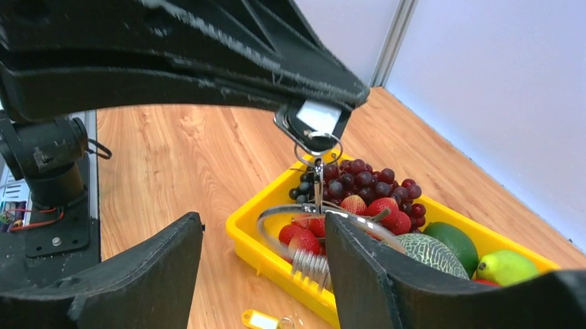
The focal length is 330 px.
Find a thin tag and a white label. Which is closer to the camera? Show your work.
Thin tag: pixel (259, 322), depth ~ 37.8 cm
White label: pixel (318, 114), depth ~ 12.3 cm
Compare the depths: 12.3 < 37.8
Answer: white label
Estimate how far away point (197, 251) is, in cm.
13.9
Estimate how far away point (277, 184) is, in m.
0.470
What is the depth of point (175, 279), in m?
0.108
